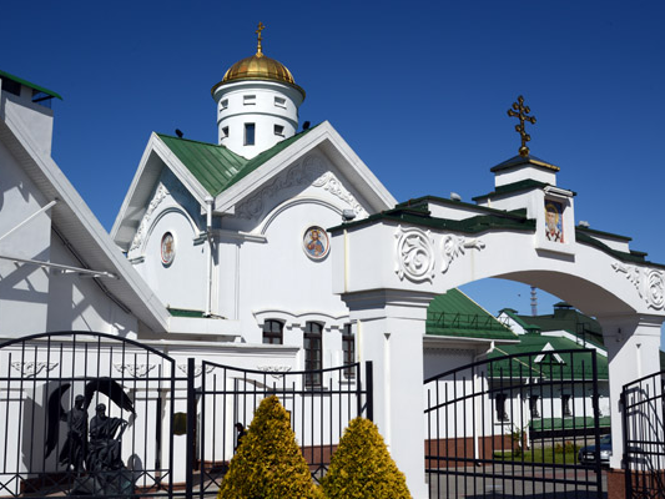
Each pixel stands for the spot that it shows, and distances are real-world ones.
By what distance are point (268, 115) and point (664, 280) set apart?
55.6ft

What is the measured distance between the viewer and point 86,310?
18.8 m

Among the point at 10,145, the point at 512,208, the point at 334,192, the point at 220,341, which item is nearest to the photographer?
the point at 512,208

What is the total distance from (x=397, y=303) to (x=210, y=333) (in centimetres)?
1169

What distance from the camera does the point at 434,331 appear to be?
2461 centimetres

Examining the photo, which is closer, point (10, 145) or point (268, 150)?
point (10, 145)

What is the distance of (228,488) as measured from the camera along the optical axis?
7840mm

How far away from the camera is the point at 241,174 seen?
2382 cm

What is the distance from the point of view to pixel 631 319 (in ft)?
42.3

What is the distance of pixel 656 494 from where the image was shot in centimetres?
1090

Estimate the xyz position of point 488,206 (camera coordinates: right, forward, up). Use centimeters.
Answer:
(237, 1190, 66)

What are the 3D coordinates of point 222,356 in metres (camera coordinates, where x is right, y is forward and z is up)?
(-2.60, 18.53, -2.53)

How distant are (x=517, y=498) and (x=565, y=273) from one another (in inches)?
220

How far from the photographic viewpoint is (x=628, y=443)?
36.0 feet

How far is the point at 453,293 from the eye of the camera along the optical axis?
92.8ft

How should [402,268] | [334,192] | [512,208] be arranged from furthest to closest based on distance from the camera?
[334,192] > [512,208] > [402,268]

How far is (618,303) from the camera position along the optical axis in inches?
498

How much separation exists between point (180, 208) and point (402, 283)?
1565 cm

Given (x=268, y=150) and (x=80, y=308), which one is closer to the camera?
(x=80, y=308)

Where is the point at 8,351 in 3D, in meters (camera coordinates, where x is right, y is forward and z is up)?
(-6.43, 15.52, -2.01)

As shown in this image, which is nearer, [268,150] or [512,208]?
[512,208]

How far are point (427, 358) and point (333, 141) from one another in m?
7.38

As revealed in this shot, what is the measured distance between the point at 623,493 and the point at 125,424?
771 cm
